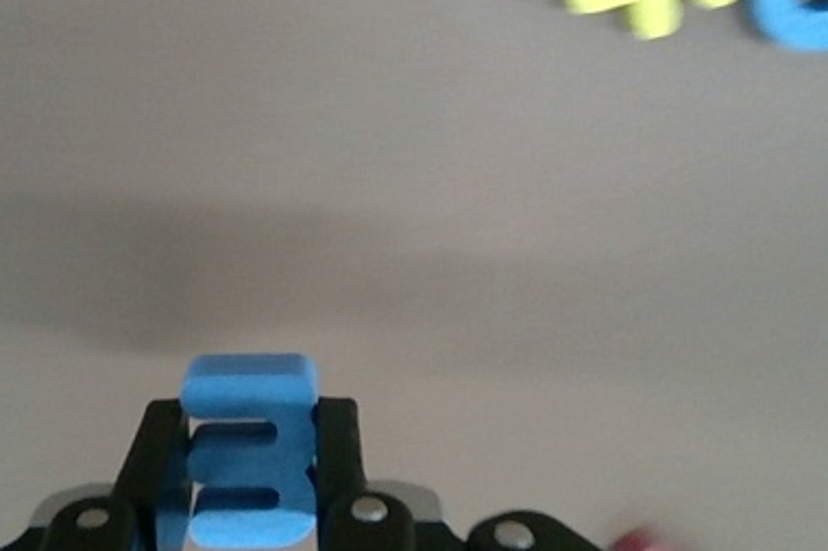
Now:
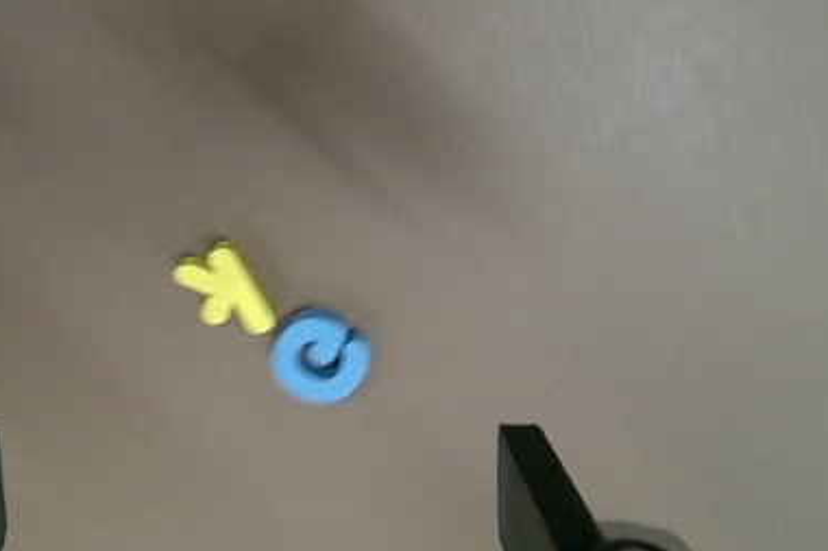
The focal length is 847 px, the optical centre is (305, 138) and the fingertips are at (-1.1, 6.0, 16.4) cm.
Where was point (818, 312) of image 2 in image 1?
out of view
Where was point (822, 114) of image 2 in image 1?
out of view
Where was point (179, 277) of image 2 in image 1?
[579, 6]
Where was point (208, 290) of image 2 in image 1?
out of view
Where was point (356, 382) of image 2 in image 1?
out of view
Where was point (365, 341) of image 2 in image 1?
out of view
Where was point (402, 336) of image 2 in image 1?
out of view
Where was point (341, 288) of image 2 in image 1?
out of view
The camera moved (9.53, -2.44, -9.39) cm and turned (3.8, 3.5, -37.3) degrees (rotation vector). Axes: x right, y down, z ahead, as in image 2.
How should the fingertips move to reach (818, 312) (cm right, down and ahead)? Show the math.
Match in image 1: out of view, so can't triangulate
Depth ≈ 26.4 cm
Right of the camera ≈ 16.2 cm
Down from the camera ≈ 5.5 cm
From the fingertips = (right, down, depth) − fingertips = (16.2, 5.5, 26.4) − (-1.1, 6.0, 16.4) = (17.3, -0.5, 10.0) cm
Between the fingers? no
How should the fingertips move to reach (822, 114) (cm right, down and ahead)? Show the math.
Match in image 1: out of view, so can't triangulate
Depth ≈ 24.9 cm
Right of the camera ≈ 15.4 cm
Down from the camera ≈ -0.7 cm
From the fingertips = (right, down, depth) − fingertips = (15.4, -0.7, 24.9) − (-1.1, 6.0, 16.4) = (16.5, -6.7, 8.5) cm
Between the fingers? no
